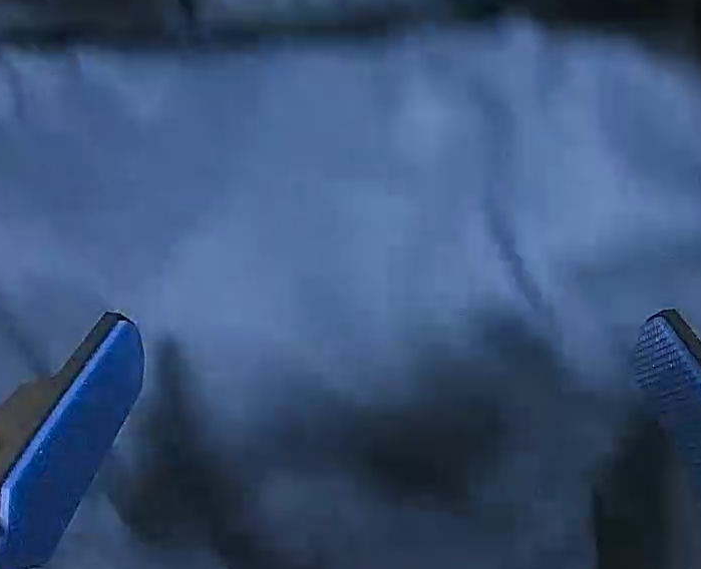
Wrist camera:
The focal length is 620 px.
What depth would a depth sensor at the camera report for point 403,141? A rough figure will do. Somewhere near 16 cm.
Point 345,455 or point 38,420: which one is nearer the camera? That's point 38,420.
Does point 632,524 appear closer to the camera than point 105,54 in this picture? Yes.
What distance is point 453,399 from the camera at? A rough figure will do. The depth is 15 cm.
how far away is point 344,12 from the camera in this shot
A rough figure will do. Close to 16 cm.
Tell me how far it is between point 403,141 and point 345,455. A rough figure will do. 8 cm or so.
